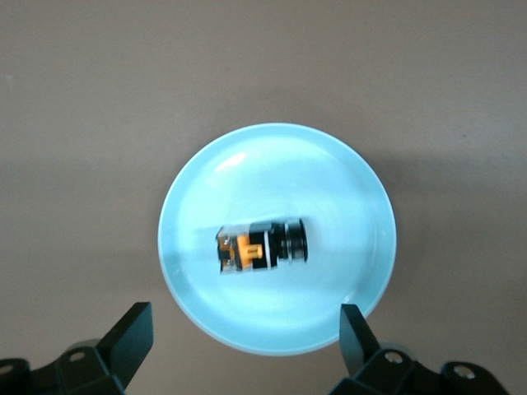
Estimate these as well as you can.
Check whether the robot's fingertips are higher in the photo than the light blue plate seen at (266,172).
No.
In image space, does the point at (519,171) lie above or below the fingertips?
The point at (519,171) appears above the fingertips in the image.
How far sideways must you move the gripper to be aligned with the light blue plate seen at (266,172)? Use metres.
0.01 m right or so.
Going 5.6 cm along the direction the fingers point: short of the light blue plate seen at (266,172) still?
Yes.
